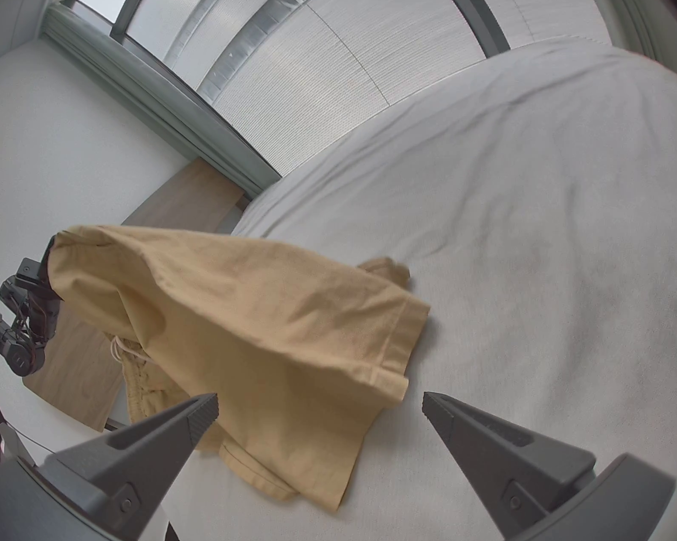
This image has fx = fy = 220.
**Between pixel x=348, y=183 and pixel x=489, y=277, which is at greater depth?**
Pixel x=348, y=183.

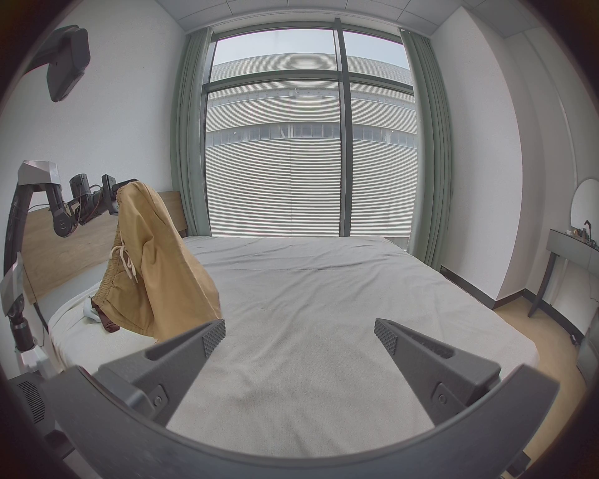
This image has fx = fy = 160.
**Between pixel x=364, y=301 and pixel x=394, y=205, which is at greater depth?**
Pixel x=394, y=205.

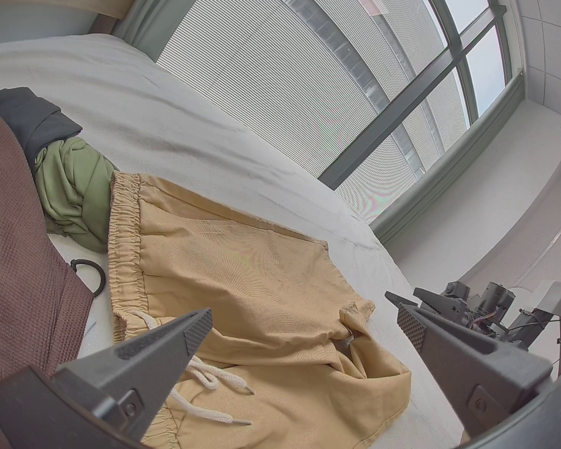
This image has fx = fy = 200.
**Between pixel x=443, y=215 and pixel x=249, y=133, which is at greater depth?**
Pixel x=443, y=215.

